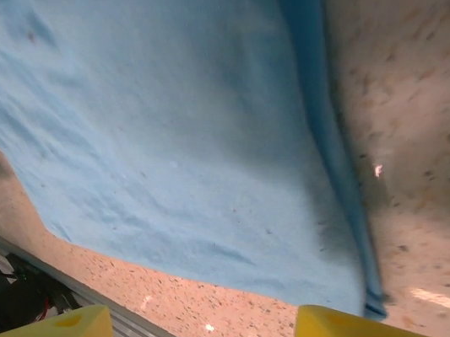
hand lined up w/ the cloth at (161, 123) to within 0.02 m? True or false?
false
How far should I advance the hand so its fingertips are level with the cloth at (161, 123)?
0.056 m
